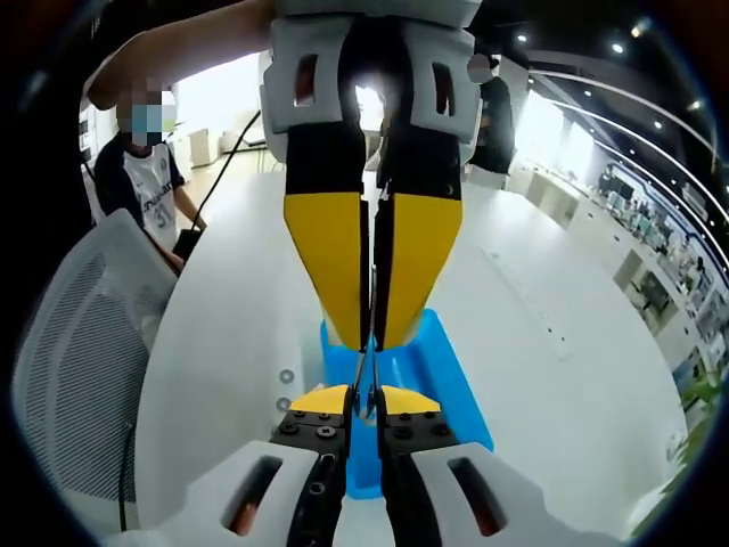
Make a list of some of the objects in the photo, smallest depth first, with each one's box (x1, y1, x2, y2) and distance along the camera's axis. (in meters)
1. metal washer: [279, 369, 295, 384]; 0.227 m
2. blue plastic tray: [321, 310, 493, 499]; 0.245 m
3. white power strip: [482, 248, 574, 361]; 0.309 m

